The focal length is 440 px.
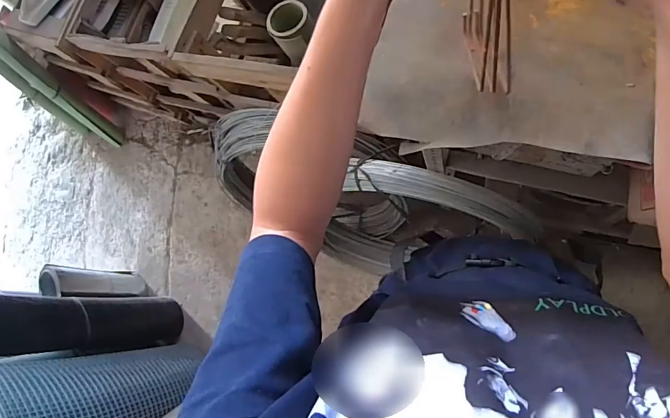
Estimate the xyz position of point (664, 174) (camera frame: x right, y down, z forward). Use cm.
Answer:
(24.8, -1.9, 26.3)

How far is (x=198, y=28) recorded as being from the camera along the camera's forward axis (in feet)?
3.033

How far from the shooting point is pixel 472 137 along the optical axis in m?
0.479

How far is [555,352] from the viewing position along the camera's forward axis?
27.4 cm

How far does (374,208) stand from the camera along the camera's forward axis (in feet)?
4.808

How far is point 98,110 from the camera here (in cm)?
180.5

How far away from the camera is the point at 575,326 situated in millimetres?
300

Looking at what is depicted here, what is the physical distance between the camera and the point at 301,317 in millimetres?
298

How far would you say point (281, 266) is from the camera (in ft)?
1.045

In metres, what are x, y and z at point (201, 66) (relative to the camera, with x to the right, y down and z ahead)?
(-0.311, -0.290, 0.899)

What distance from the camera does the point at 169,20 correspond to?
49.83 inches

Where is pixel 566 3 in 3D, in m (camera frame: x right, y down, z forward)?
(0.293, -0.270, 0.466)
